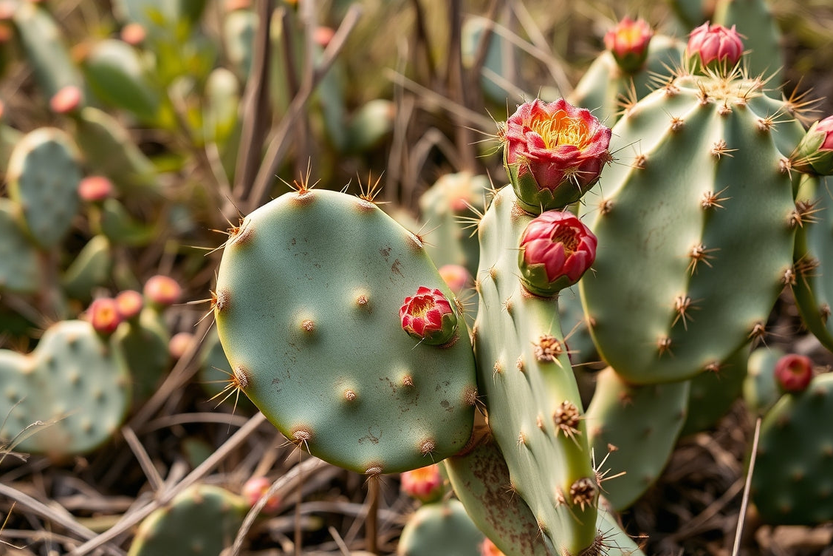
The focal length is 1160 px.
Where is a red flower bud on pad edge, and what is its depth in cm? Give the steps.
Pixel: (554, 153)
Edges: (527, 210), (575, 106)
Size in pixels = sqrt((575 - 527)^2 + (210 - 106)^2) = 115 px
Physical size: about 6.5 cm
Distance = focal length * physical size / size in pixels = 1160 * 6.5 / 115 = 65.6 cm
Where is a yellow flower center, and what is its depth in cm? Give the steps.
Pixel: (561, 130)
Edges: (529, 121), (591, 138)
Size in pixels = sqrt((591 - 529)^2 + (138 - 121)^2) = 64 px
Physical size: about 3.6 cm
Distance = focal length * physical size / size in pixels = 1160 * 3.6 / 64 = 65.2 cm
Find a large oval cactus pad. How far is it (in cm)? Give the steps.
Pixel: (341, 336)
Edges: (258, 209), (429, 463)
Size in pixels = sqrt((429 - 258)^2 + (463 - 209)^2) = 306 px
Physical size: about 18.8 cm
Distance = focal length * physical size / size in pixels = 1160 * 18.8 / 306 = 71.3 cm
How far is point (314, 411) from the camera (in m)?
0.707
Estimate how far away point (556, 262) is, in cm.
63.7
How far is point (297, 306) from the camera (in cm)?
71.3
